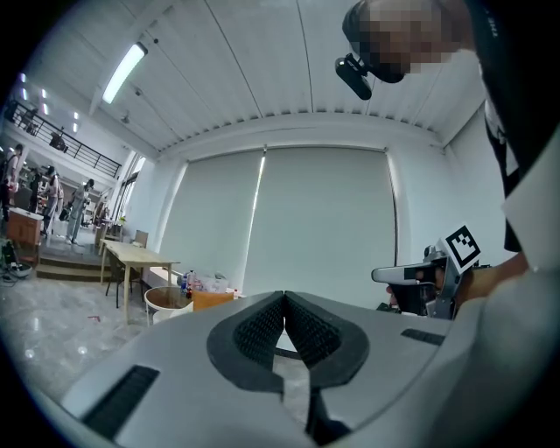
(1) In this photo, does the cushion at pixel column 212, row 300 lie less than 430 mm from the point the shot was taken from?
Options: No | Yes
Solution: No
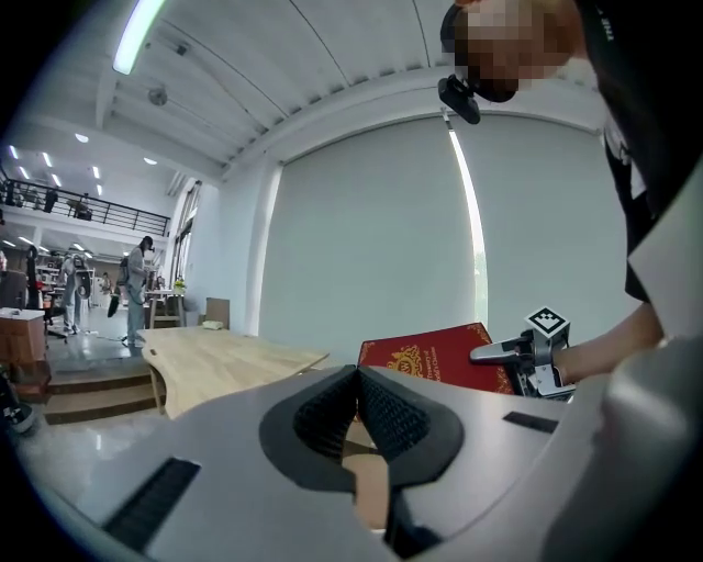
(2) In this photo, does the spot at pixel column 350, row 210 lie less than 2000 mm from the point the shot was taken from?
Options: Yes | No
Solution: Yes
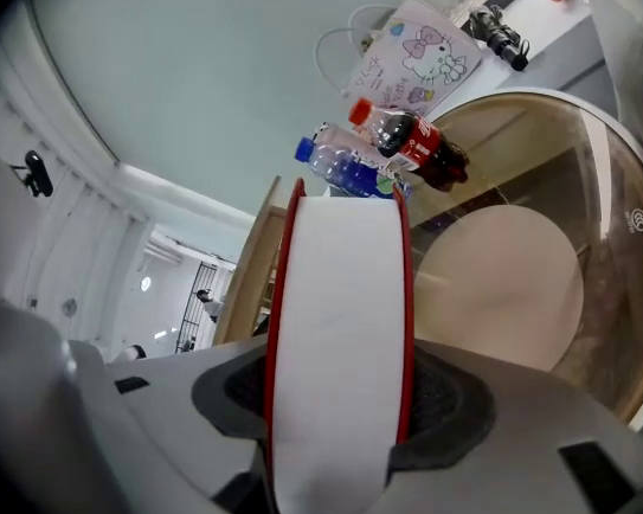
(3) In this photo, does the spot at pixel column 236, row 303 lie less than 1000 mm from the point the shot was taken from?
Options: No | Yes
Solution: Yes
